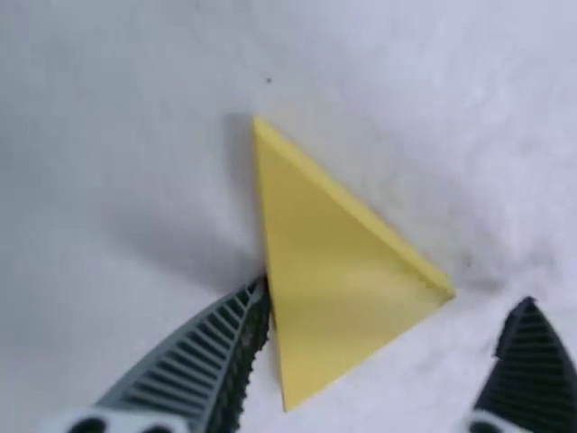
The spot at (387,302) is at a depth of 0.116 metres.
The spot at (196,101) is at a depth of 0.089 metres.
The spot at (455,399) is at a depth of 0.139 metres.
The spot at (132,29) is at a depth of 0.082 metres.
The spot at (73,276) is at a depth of 0.113 metres.
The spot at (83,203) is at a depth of 0.101 metres.
